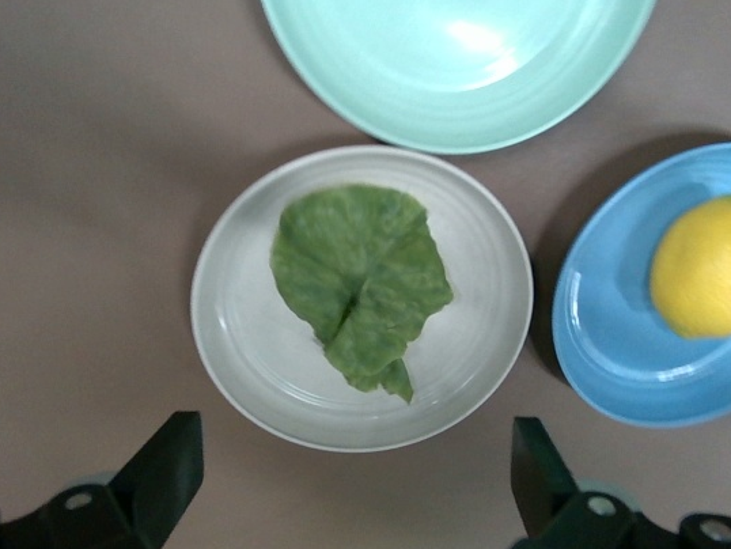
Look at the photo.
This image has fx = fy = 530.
- Is the target, the lemon, left or right of where the fingers are?
= right
- Is the target, the blue plate near (646, 375), left or right of where the fingers are?
= right
- What's the along-axis gap between the gripper tips and the lemon in centimetres? No need to be exact. Just the number.
= 14
- Determine the axial distance between the fingertips and the blue plate near (646, 375). Report lengths in centimetres. No need to be exact. Just the number.
= 19
- vertical distance from gripper axis to the lemon (end-effector frame) in centimetres? No need to be exact.
= 4 up
